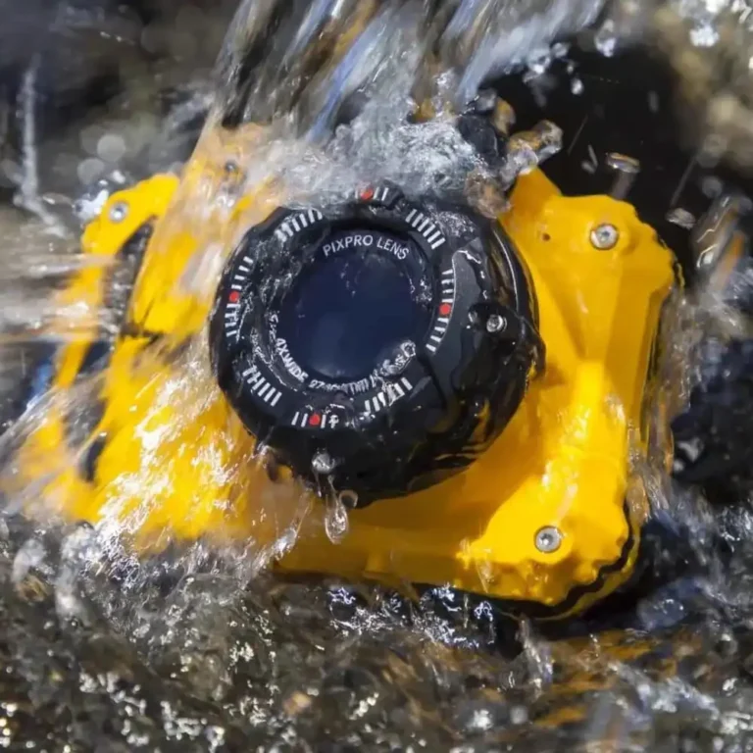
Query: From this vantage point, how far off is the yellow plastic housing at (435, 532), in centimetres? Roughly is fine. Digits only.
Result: 31
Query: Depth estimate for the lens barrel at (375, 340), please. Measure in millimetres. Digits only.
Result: 283
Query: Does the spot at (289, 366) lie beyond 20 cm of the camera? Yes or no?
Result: Yes
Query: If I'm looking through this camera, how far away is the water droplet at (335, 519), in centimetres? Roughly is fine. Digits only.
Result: 30
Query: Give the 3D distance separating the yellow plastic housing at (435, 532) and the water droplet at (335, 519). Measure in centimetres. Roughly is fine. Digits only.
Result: 2
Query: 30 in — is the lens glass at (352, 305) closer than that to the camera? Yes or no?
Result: Yes
